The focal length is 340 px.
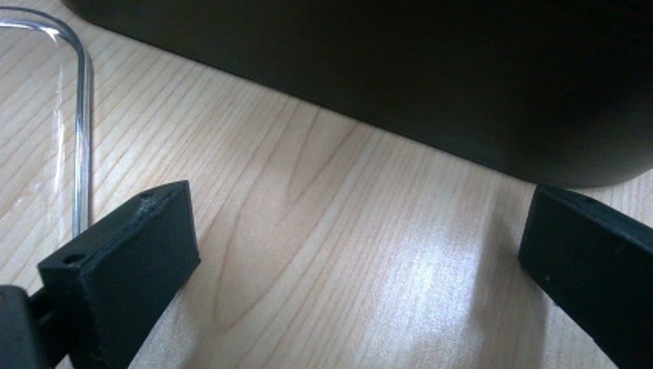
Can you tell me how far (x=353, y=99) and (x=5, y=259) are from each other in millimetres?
110

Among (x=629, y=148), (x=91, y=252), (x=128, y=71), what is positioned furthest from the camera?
(x=128, y=71)

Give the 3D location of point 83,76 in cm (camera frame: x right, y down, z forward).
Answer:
(-8.9, -4.0, 12.1)

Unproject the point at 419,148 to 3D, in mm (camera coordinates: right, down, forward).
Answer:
(30, -12, 110)

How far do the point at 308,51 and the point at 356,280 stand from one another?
66mm

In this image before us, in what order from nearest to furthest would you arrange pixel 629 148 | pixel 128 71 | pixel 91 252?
pixel 91 252, pixel 629 148, pixel 128 71

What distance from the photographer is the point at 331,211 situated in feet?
0.329

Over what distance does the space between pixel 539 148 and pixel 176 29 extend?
119 mm

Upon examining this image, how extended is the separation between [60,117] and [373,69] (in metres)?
0.107

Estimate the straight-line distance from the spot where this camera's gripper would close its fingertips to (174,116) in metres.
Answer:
0.069

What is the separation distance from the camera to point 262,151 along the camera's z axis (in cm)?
10.9

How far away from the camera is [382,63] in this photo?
88 mm

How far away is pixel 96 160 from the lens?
10.7 cm

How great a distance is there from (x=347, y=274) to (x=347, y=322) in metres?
0.012

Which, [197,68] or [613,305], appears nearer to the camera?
[613,305]

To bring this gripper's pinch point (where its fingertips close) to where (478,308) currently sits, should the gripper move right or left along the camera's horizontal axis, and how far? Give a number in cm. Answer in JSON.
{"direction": "right", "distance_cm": 3.1}

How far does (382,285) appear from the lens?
0.300 ft

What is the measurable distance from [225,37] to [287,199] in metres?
0.055

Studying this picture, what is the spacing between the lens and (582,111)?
0.247 ft

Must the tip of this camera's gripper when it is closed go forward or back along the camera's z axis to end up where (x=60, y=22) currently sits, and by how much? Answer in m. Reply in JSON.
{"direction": "forward", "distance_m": 0.019}

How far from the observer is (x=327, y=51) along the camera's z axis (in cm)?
9.2

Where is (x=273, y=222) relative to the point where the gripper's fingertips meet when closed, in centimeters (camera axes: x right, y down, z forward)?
(-2.5, 0.4, -1.5)

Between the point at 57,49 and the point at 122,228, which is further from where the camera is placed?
the point at 57,49

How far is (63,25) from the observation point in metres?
0.131

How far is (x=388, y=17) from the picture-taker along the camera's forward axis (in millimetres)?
76

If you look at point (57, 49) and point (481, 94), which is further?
point (57, 49)

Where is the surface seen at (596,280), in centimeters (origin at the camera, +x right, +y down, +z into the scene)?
(5.3, 1.9, 6.5)
